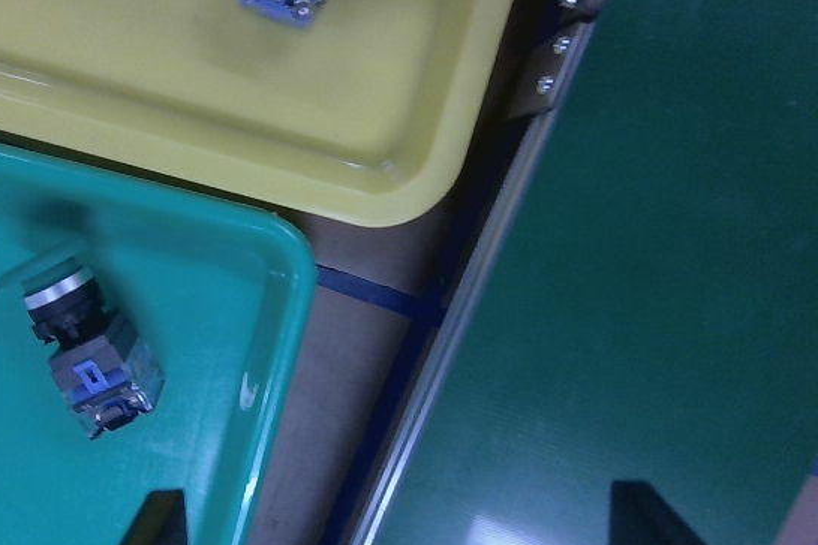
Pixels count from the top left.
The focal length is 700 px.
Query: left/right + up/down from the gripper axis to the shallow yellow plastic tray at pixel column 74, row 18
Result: Go 12.6 centimeters left and 14.0 centimeters up.
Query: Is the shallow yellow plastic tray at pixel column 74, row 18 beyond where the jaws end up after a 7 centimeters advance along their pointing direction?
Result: Yes
